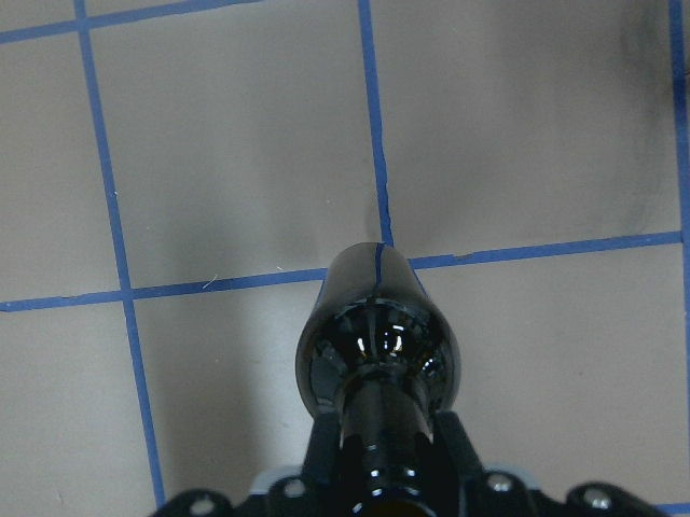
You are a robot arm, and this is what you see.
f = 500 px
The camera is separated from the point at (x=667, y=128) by 39.1 cm.
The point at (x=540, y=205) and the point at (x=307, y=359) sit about 27.3 cm from each other.
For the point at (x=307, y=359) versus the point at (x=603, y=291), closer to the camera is the point at (x=307, y=359).
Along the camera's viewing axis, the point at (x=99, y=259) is 44.3 cm out.
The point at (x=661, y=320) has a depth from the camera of 40.7 cm.
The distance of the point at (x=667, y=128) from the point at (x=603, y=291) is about 13.7 cm.
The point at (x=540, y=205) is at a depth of 40.5 cm.
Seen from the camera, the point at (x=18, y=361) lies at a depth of 46.1 cm.
